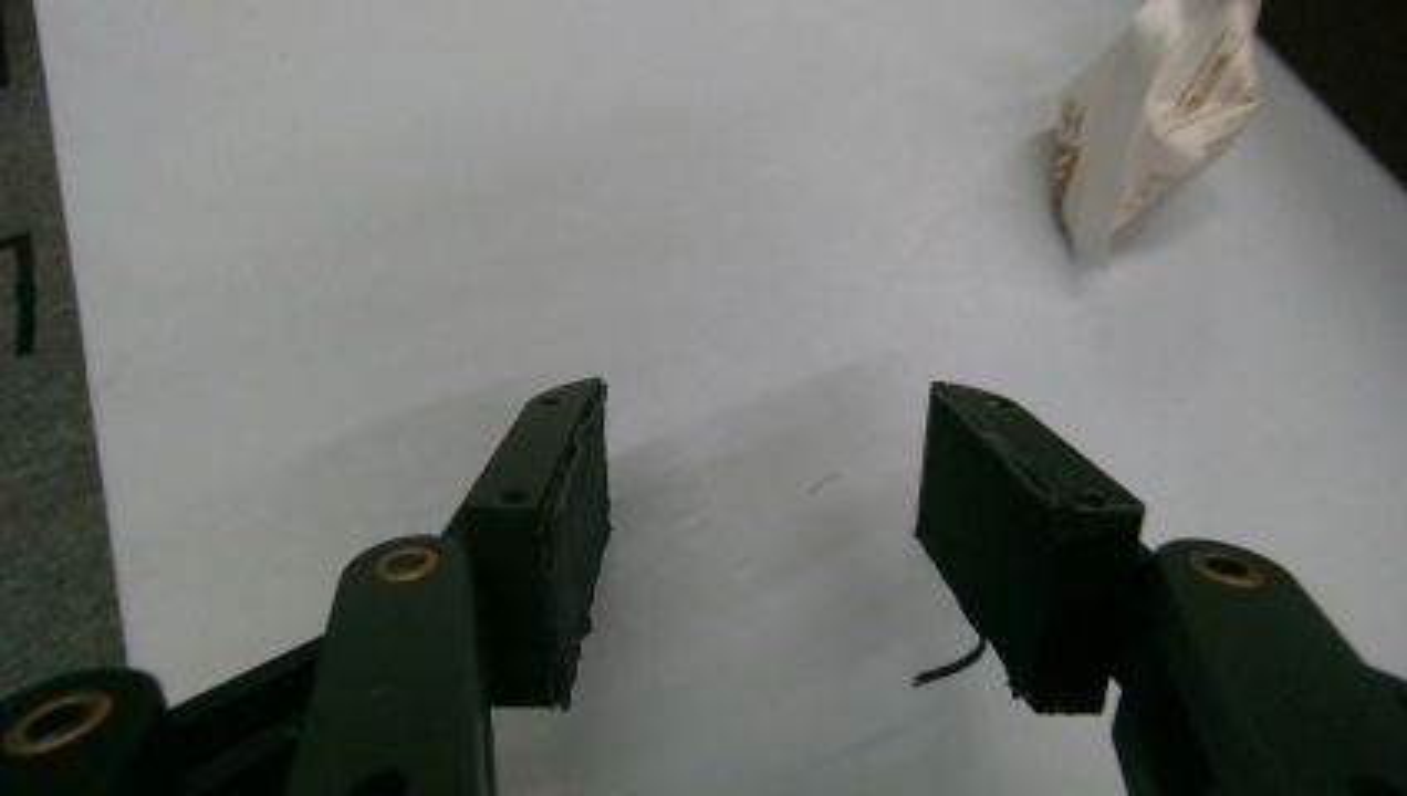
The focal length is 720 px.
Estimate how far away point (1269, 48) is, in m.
0.165
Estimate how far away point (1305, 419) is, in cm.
13.3
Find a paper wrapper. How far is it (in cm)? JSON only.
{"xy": [1136, 117], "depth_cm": 11.9}
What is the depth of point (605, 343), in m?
0.127
